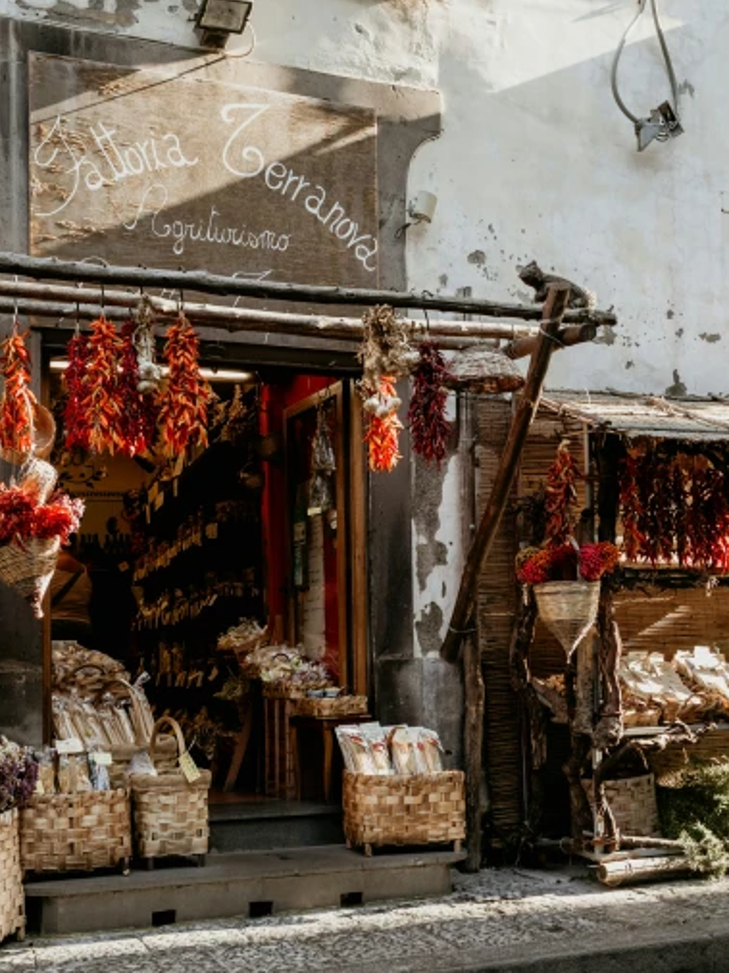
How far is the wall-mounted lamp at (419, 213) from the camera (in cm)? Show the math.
Endpoints: (420, 191), (406, 234)
Physical span ≈ 28.4 cm
Span in pixels = √((420 - 406)² + (234 - 191)²) = 45 px
Focal length ≈ 1350 px
Distance from the camera = focal length · physical span / span in pixels = 1350 · 28.4 / 45 = 852.0 cm
